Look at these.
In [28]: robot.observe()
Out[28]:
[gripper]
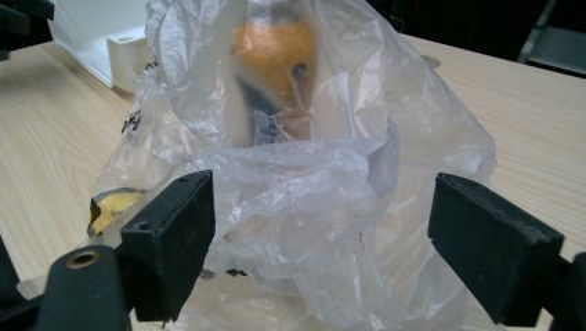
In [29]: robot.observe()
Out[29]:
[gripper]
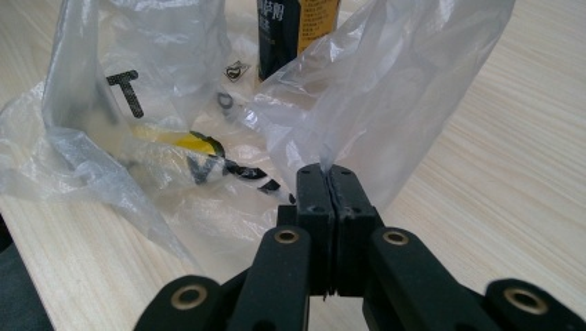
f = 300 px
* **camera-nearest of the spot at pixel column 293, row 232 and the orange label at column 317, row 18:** the spot at pixel column 293, row 232
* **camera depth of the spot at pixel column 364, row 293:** 7.7 cm
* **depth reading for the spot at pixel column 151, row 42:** 19.7 cm
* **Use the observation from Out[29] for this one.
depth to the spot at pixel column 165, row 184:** 18.8 cm
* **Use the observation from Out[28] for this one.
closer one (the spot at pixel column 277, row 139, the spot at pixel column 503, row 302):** the spot at pixel column 503, row 302
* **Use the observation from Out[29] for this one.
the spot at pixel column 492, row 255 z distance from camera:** 17.4 cm
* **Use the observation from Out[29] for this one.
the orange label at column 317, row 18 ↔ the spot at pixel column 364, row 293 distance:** 14.7 cm
